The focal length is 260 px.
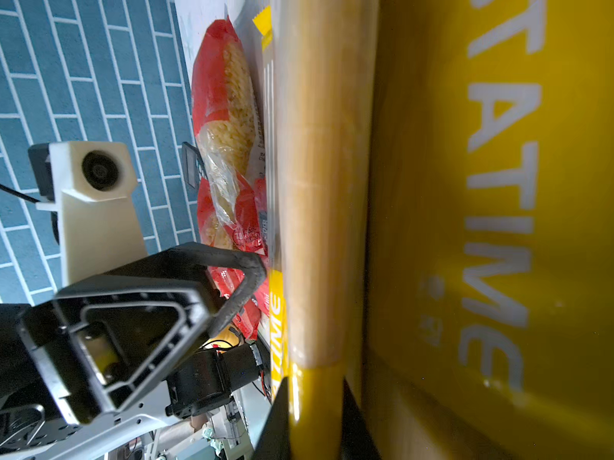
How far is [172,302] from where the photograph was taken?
0.116 m

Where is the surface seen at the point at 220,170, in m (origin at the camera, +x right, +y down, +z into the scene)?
(-0.091, -0.058, 0.277)

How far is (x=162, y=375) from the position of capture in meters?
0.124

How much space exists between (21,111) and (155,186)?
0.234 m

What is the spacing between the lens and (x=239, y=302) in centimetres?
14.2

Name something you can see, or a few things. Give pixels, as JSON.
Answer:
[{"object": "pastatime pack", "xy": [320, 179]}]

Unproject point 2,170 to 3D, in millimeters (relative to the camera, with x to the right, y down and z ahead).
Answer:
(-553, -101, 485)

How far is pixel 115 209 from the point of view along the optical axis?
15.1 centimetres

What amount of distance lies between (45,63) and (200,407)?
631 millimetres

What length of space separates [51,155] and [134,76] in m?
0.565

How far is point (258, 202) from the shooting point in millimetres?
243

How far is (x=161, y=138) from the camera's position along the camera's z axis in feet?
1.984

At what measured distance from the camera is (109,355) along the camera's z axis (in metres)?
0.118

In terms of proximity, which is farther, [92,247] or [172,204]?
[172,204]

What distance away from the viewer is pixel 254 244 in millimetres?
273

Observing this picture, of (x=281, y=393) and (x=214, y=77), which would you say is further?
(x=214, y=77)

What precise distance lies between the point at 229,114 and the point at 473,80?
0.222 m

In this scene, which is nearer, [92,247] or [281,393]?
[281,393]
